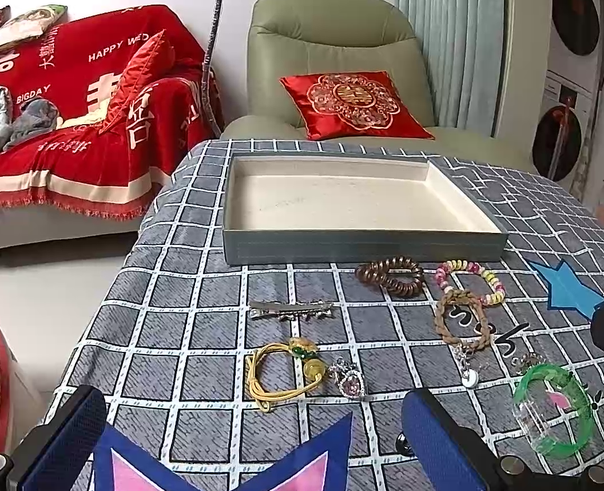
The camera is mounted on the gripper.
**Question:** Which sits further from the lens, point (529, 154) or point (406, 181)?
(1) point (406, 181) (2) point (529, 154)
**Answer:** (2) point (529, 154)

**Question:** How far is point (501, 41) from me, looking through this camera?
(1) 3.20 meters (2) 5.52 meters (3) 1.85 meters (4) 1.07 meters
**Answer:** (4) 1.07 meters

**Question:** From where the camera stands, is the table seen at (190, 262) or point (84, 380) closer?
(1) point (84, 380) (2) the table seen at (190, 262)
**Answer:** (1) point (84, 380)

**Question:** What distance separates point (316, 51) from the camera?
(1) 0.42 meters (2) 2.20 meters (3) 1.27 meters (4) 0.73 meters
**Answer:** (3) 1.27 meters

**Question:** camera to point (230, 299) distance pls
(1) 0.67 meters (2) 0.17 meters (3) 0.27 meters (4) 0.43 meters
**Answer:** (3) 0.27 meters

